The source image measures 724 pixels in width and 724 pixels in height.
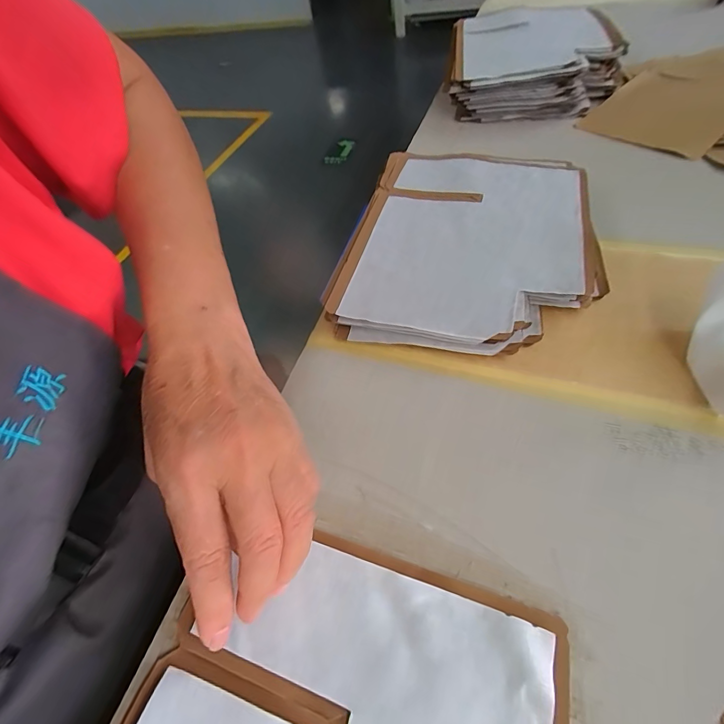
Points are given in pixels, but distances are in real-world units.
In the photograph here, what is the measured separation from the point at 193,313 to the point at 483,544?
0.209 m

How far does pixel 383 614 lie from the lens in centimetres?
20.0

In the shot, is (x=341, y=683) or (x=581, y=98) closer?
(x=341, y=683)

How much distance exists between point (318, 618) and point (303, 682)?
0.088 feet

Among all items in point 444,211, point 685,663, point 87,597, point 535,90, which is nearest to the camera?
point 685,663

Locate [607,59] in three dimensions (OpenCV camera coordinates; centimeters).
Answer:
(29.7, -36.7, 46.2)

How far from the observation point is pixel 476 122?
1.644ft

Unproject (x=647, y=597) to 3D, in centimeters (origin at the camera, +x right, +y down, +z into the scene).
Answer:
(14.5, 12.0, 19.4)

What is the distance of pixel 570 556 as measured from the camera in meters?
0.207

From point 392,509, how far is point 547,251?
23.4 centimetres

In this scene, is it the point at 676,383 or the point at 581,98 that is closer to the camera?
the point at 676,383

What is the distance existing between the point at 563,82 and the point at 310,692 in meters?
0.617

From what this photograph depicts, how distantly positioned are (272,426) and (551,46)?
65.7cm

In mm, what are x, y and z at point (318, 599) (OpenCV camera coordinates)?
(-24, 129, 208)

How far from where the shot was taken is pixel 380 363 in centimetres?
29.4

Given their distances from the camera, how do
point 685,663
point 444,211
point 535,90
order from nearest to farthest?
point 685,663
point 444,211
point 535,90

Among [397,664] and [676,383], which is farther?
[676,383]

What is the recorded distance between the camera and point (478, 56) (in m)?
0.600

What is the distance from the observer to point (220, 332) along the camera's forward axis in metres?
0.216

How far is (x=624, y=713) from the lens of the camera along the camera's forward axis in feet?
0.559

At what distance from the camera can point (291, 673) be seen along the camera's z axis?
0.190m

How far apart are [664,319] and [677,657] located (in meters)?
0.216

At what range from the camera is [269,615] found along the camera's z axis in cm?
20.4
